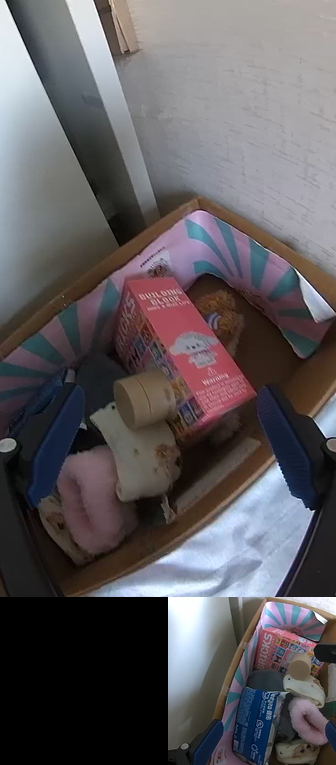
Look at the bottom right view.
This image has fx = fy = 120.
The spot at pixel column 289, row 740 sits 183 millimetres from the camera.
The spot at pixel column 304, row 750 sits 172 millimetres from the camera.
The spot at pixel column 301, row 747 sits 173 millimetres from the camera.
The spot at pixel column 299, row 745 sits 174 millimetres from the camera.
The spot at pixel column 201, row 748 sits 70 millimetres from the camera.
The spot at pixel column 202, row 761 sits 66 millimetres from the camera.
